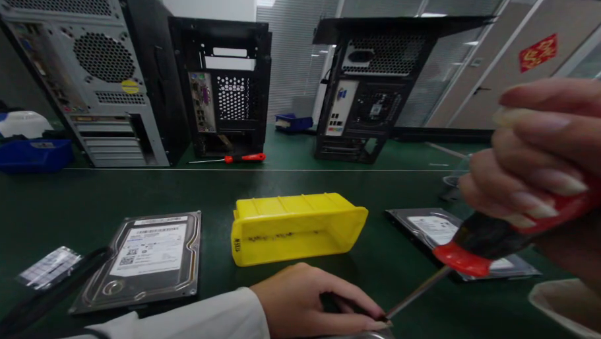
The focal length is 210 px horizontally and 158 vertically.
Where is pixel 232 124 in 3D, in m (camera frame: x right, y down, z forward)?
(-0.169, -0.144, 0.498)

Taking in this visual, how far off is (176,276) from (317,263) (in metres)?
0.16

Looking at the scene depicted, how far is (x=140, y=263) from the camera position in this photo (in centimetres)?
17.9

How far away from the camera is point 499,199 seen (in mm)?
109

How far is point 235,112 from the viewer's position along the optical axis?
0.48 metres

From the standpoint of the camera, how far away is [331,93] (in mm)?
513

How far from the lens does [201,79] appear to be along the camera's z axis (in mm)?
419

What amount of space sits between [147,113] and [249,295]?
1.470ft

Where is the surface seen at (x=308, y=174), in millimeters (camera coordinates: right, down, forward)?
(17, 18, 560)

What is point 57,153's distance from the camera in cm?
37.1

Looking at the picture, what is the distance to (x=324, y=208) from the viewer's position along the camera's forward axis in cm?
22.8

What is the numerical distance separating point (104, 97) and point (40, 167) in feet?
0.91

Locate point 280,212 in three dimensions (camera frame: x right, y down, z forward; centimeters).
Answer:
(-2.2, 6.2, 21.8)

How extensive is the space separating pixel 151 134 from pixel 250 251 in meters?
0.38

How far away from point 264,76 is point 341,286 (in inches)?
19.32

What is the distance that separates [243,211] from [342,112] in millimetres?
437

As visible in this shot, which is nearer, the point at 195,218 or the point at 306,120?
the point at 195,218

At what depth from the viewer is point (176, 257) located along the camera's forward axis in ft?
0.63

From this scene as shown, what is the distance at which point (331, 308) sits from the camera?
0.19 metres
